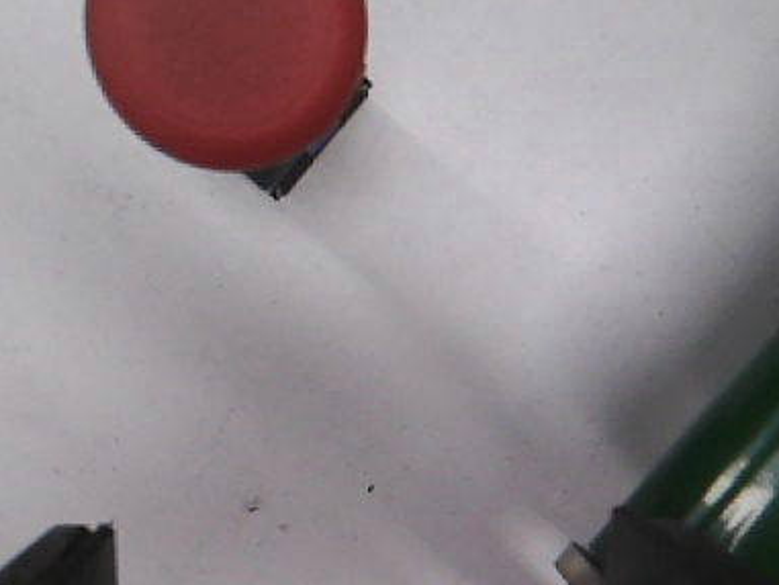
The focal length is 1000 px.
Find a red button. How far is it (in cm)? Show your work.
Location: (223, 17)
Endpoints: (88, 42), (364, 42)
Span in the image = 364 − 88 = 276 px
Actual span ≈ 3.7 cm
Depth = focal length × actual span / span in the image = 1000 × 3.7 / 276 = 13.4 cm
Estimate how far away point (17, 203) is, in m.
0.211
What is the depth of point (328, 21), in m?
0.134
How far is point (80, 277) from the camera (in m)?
0.213
